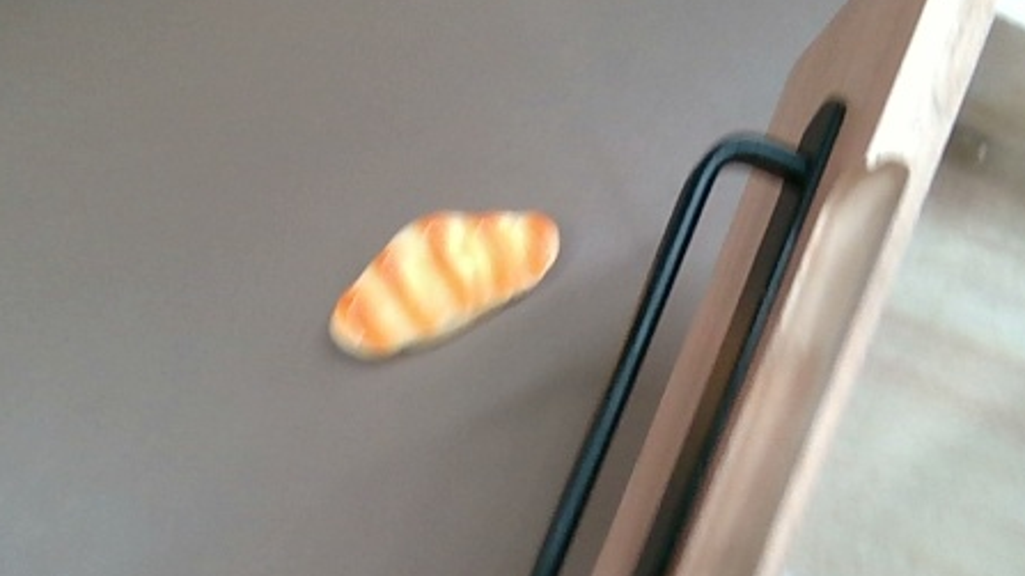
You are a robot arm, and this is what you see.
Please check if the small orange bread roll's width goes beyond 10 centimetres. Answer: No
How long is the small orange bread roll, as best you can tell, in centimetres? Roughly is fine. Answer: 13 centimetres
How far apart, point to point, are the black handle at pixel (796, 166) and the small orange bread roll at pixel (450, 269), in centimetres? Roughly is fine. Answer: 28 centimetres
